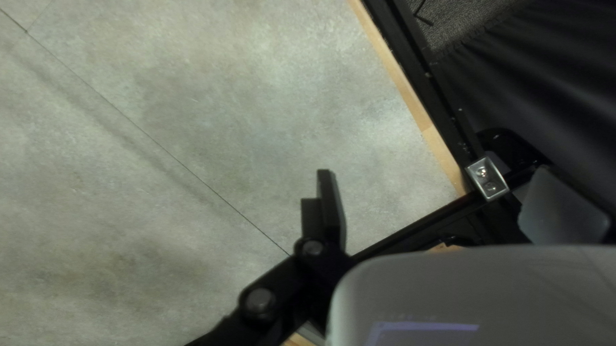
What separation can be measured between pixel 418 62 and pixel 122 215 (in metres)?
0.266

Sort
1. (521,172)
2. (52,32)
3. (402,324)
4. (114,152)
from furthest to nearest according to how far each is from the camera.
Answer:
(521,172)
(114,152)
(52,32)
(402,324)

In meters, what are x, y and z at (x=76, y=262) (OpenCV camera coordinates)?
(-0.216, 0.082, 0.324)

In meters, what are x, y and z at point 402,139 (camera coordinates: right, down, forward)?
(0.075, -0.028, 0.266)

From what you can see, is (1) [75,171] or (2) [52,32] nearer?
(2) [52,32]

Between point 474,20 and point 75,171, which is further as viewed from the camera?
point 474,20

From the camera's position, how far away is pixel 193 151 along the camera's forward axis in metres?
0.263

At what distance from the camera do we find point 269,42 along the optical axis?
0.221 meters

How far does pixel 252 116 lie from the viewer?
249mm

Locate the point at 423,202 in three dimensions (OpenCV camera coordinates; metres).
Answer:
(0.103, 0.024, 0.303)

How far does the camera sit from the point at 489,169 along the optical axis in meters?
0.281

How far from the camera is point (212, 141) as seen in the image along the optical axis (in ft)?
0.850

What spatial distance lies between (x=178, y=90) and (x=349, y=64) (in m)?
0.117

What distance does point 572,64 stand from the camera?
68.6 centimetres

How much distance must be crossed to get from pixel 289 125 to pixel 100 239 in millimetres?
204

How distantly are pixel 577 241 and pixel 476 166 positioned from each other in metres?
0.168

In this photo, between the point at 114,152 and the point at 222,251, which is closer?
the point at 114,152

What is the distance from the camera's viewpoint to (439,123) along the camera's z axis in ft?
0.864

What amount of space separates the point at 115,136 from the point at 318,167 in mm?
153

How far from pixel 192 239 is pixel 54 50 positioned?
17.7 centimetres

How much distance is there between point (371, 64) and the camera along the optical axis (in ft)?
0.762

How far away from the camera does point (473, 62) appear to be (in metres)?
0.926

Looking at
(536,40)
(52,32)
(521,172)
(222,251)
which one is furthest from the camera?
(536,40)
